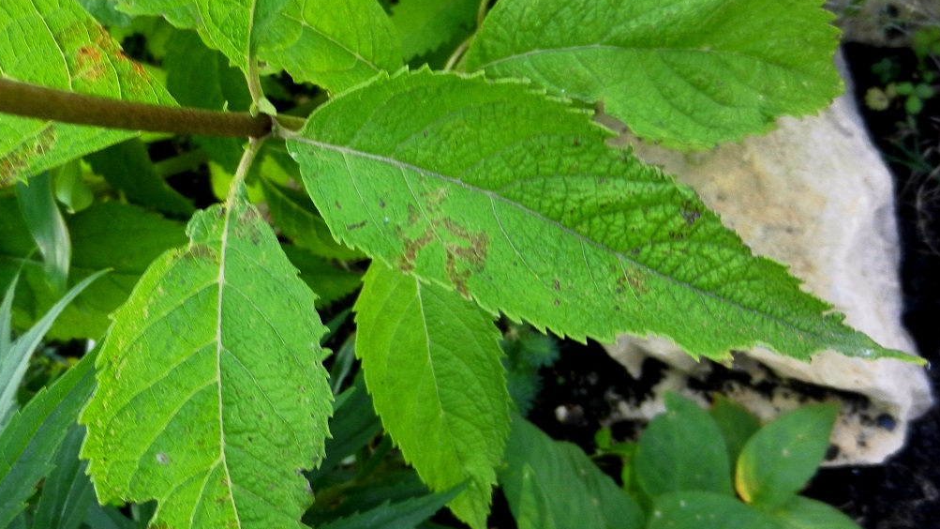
* **Euclidean distance the white rock at (833, 259) to the green leaf at (543, 218):** 310 millimeters.
* **the green leaf at (543, 218) depth estimate:** 254 millimeters.
* **depth of the white rock at (833, 259):** 503 millimeters.
* **the white rock at (833, 259)_width:** 178 millimeters.
* **the green leaf at (543, 218) grasp width:** 54 millimeters.
